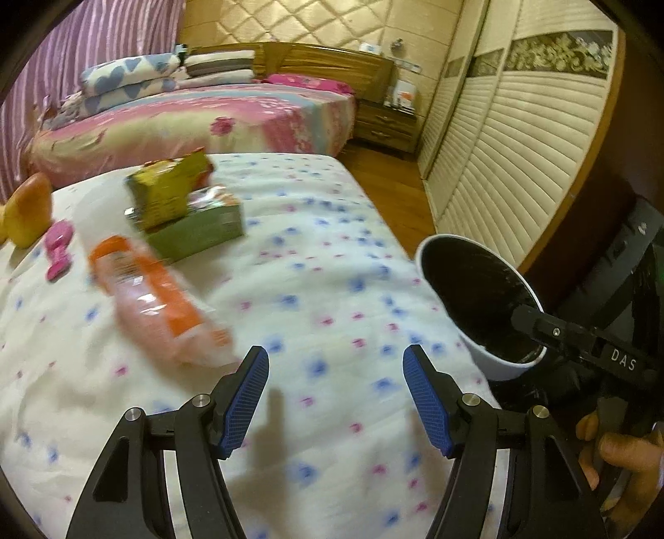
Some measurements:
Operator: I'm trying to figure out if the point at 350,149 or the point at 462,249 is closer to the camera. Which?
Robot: the point at 462,249
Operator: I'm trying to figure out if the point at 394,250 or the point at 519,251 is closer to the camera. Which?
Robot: the point at 394,250
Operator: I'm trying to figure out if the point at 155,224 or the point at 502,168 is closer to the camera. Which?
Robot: the point at 155,224
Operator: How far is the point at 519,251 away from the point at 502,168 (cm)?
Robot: 36.7 centimeters
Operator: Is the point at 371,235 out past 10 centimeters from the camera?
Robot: yes
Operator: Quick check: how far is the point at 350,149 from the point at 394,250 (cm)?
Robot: 205.6 centimeters
